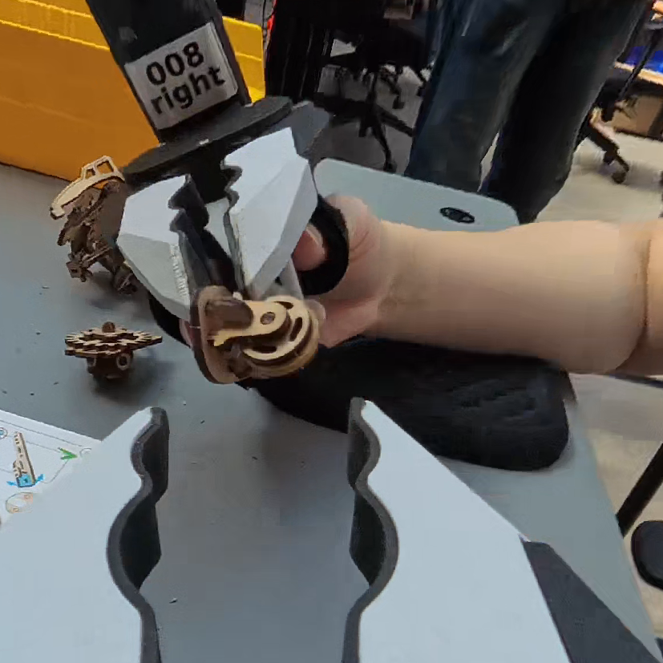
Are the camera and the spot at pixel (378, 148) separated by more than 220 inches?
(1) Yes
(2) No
2
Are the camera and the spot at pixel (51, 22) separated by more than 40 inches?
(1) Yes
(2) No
2
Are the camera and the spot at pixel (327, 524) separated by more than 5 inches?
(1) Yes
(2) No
1
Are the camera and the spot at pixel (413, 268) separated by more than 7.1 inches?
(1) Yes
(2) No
1
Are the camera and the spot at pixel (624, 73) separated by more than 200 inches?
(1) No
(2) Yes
1
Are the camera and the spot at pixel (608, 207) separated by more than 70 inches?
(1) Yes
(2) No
1
